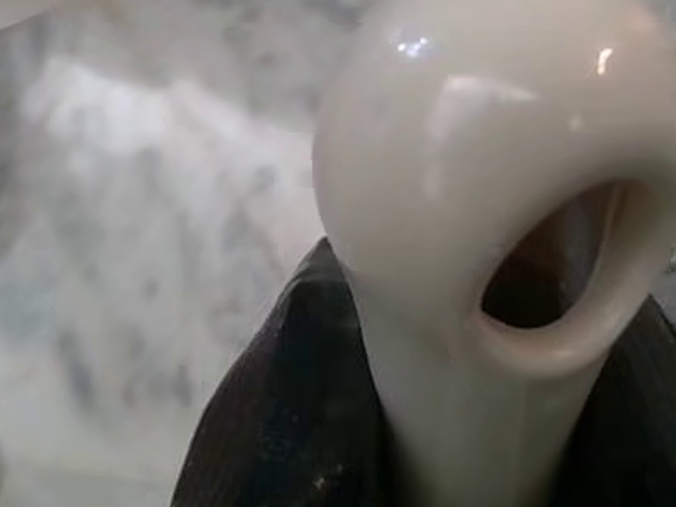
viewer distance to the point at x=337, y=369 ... 6.2 centimetres
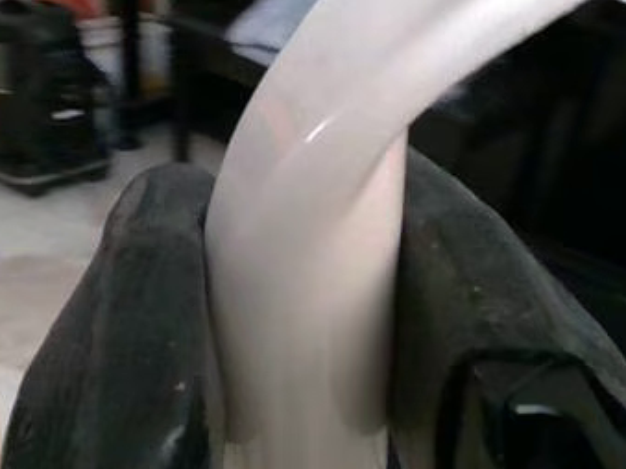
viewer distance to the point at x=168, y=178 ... 8.2 centimetres
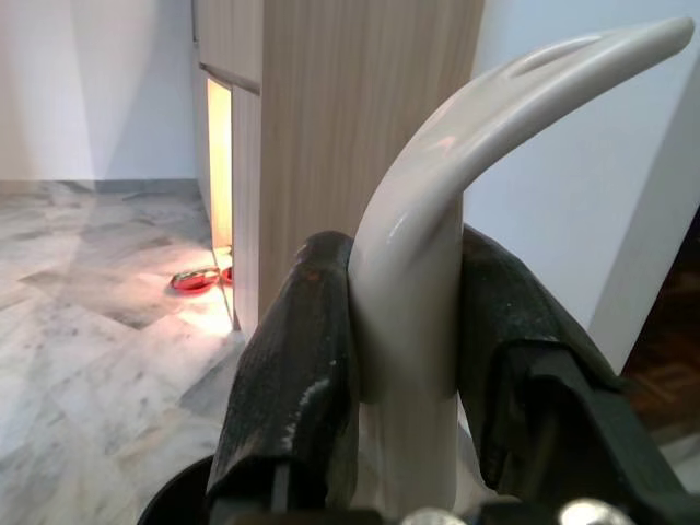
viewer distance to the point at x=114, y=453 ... 100.8 centimetres
